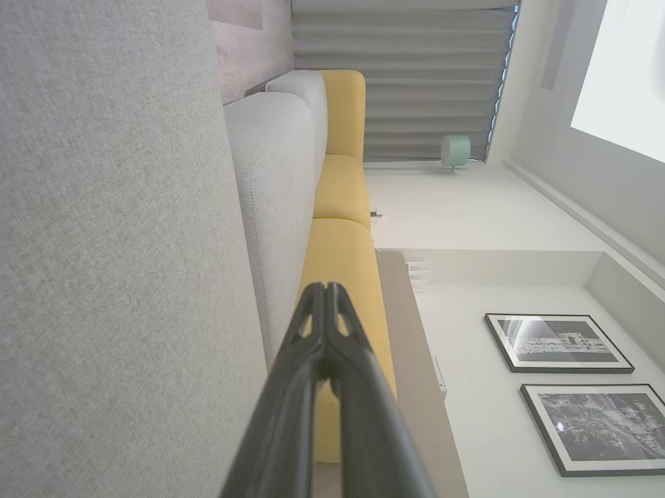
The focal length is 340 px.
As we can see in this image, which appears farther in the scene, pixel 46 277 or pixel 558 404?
pixel 558 404

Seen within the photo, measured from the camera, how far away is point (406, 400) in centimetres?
118.6

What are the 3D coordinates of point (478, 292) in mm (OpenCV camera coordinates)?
(977, 291, 2279)

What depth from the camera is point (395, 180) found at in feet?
11.12

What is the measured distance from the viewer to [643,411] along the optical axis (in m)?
1.47

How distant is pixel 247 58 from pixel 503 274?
2.04 metres

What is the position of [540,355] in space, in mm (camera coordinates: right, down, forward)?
(1093, 559, 1759)

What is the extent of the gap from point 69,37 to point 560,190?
11.595 ft

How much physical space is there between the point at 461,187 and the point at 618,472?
2.45 meters

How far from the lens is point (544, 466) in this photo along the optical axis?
4.194ft

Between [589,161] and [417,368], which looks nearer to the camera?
[417,368]

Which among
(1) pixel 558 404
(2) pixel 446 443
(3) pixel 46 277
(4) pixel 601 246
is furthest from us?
(4) pixel 601 246

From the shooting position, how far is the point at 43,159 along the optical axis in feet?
0.45

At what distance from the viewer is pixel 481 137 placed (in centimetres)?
375.9

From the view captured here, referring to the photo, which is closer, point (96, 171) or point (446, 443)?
point (96, 171)

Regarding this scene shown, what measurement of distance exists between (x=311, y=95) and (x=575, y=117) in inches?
87.64

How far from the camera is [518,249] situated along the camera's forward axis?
2.21 m

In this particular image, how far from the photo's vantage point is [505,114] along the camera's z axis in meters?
3.58

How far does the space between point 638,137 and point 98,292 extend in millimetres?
2961

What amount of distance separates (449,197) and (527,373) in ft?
5.60

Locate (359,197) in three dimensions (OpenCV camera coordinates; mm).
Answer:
(170, -323, 2143)

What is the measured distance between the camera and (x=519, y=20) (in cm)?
316.6

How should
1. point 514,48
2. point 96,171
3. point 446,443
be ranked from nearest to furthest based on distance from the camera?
point 96,171, point 446,443, point 514,48
